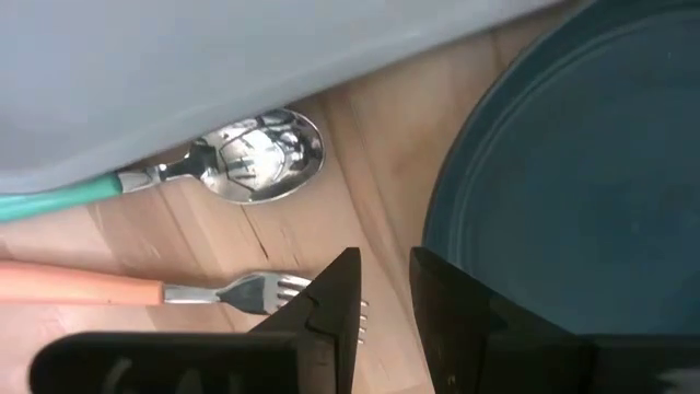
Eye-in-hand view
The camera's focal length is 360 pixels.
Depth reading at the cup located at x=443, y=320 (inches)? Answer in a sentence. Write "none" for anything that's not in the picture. none
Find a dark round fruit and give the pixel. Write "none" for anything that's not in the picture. none
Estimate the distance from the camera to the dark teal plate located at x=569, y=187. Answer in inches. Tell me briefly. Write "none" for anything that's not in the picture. Looks like 5.8 inches.
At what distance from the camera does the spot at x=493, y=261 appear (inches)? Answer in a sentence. That's 6.1 inches.
